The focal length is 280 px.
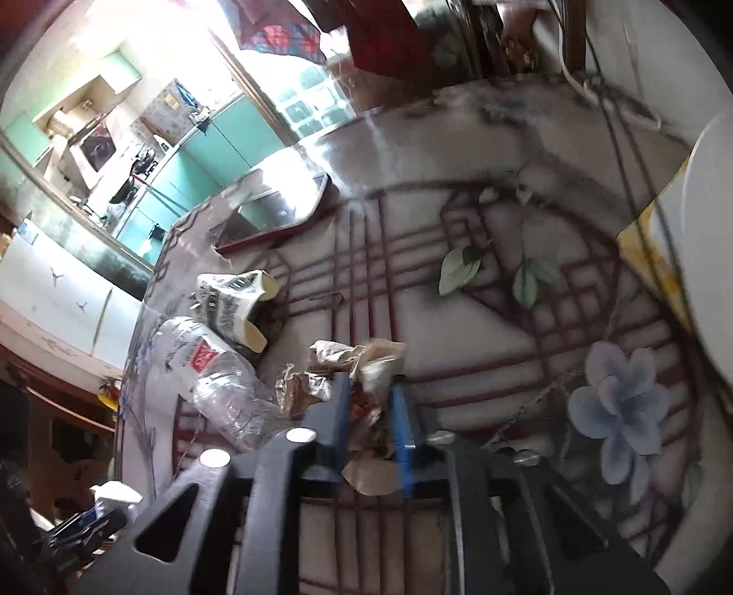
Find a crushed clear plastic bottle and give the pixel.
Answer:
[216, 389]

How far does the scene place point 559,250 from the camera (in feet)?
0.51

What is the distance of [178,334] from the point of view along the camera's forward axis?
19.1 centimetres

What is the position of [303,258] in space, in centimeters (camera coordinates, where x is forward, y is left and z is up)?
(24.9, 5.7, 4.5)

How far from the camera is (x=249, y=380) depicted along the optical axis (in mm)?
158

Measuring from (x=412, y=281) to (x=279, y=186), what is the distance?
0.836 feet

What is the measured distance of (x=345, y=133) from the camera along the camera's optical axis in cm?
34.5

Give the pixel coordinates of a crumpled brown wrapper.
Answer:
[362, 357]

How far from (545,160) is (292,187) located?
273 mm

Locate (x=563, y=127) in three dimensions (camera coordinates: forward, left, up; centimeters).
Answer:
(19.8, -21.0, 19.3)

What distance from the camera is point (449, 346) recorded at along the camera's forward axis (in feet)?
0.53

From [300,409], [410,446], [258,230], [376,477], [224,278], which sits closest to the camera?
[410,446]

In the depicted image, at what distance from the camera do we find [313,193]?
0.28 metres

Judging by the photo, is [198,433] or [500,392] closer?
[500,392]

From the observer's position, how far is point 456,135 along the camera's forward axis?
250 mm

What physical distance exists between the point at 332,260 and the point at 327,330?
6.3 centimetres

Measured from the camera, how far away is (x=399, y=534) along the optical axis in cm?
11.9

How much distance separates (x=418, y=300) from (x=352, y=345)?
5.3 cm

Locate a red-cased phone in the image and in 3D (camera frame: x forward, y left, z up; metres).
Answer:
[275,215], at (0.288, 0.101, 0.102)

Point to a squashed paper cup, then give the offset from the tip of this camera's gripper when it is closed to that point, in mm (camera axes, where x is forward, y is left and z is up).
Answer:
(234,307), offset (67, 101, 38)

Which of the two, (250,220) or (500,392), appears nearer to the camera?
(500,392)
